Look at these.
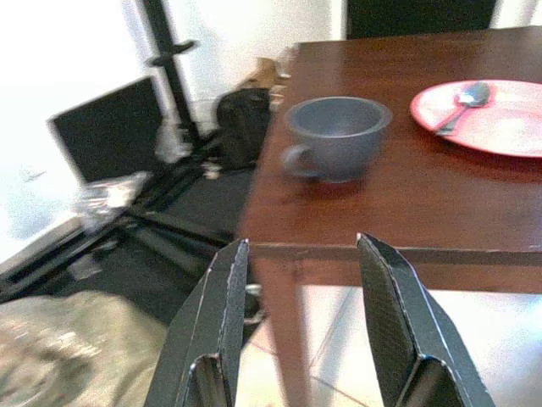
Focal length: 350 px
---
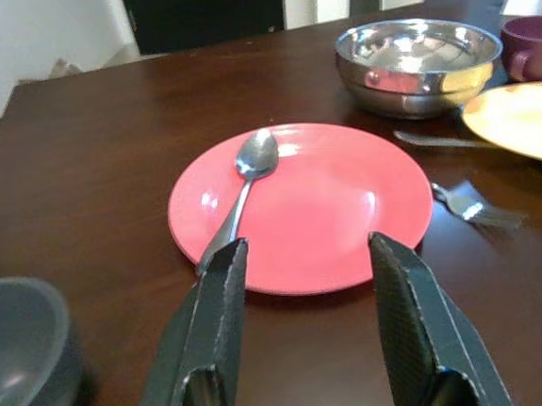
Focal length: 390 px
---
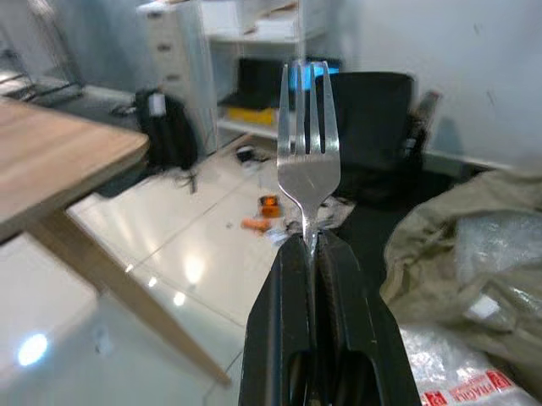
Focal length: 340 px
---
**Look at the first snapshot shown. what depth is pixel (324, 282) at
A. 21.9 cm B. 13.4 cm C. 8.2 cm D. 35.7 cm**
D. 35.7 cm

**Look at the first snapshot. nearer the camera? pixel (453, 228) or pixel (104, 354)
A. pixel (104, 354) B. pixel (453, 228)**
B. pixel (453, 228)

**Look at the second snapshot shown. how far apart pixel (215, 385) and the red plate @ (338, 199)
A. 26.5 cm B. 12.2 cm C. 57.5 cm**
A. 26.5 cm

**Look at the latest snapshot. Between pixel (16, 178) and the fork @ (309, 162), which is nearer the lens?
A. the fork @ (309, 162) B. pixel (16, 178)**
A. the fork @ (309, 162)

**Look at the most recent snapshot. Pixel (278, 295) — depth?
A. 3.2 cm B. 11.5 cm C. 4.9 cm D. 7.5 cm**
D. 7.5 cm

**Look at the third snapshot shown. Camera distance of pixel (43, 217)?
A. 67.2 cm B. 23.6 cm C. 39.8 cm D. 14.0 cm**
C. 39.8 cm

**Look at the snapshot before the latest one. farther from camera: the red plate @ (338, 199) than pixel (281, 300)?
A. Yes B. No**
A. Yes

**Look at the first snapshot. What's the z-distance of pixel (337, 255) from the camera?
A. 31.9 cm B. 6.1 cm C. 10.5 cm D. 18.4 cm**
A. 31.9 cm

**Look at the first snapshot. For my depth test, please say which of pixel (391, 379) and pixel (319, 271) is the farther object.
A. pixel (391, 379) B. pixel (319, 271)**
B. pixel (319, 271)

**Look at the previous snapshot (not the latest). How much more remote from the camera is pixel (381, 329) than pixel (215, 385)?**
2.7 cm.

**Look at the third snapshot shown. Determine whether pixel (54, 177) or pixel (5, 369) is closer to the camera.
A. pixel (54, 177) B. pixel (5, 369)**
A. pixel (54, 177)

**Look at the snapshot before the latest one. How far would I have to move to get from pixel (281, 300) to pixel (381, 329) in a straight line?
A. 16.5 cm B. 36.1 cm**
A. 16.5 cm

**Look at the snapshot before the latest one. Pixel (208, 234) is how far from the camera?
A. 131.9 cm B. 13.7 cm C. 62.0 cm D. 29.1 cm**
D. 29.1 cm

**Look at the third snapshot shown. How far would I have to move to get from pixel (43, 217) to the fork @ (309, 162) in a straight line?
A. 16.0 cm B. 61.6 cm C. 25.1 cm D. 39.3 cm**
D. 39.3 cm

